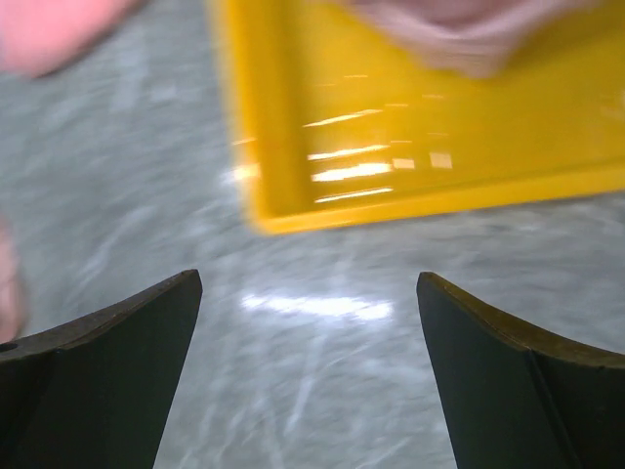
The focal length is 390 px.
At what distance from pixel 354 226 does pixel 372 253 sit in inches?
0.99

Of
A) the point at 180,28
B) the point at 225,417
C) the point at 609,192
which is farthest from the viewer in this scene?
the point at 225,417

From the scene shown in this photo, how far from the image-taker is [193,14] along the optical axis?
1.067 ft

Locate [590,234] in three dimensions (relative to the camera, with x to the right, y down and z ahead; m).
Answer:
(0.171, 0.001, 0.240)

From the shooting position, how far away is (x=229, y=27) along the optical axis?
0.820 ft

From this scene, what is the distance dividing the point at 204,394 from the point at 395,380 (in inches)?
7.43

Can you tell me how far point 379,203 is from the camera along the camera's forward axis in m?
0.223

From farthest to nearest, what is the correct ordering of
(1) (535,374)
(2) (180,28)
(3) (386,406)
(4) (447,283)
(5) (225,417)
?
(5) (225,417) > (2) (180,28) > (3) (386,406) > (4) (447,283) > (1) (535,374)

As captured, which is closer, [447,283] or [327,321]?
[447,283]

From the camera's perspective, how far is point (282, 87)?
0.954 feet

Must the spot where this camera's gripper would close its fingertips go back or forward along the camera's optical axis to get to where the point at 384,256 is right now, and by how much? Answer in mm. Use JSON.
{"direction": "forward", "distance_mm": 140}

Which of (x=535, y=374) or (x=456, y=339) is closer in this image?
(x=535, y=374)

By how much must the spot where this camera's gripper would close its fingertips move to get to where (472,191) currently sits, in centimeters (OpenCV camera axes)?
(8.9, -4.1, 6.1)

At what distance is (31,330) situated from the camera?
45.2 cm

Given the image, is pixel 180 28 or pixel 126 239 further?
pixel 126 239

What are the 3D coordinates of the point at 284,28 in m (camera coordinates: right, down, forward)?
(-0.027, -0.156, 0.293)

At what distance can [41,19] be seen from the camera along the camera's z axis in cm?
35.3

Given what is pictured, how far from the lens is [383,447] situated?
12.08 inches

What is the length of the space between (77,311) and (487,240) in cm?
42.1

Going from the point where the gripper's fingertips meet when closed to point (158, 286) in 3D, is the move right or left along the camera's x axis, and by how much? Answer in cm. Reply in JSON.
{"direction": "left", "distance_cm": 4.7}

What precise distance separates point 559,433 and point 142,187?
1.239 feet

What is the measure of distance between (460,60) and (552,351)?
0.633ft

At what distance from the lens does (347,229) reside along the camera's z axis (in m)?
0.297

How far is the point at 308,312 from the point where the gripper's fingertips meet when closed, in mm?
175

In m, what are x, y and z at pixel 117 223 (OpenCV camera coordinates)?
(-0.203, -0.009, 0.383)

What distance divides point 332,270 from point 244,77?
15.4 centimetres

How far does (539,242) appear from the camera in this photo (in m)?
0.251
